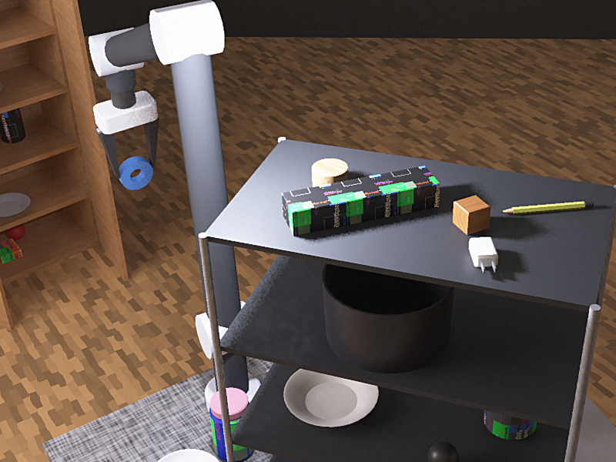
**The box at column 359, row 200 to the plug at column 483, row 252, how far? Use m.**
0.17m

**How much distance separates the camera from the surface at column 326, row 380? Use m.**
1.41m

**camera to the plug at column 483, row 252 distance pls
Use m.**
1.05m

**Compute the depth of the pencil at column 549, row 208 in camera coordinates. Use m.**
1.14m

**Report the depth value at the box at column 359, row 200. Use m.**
1.12m

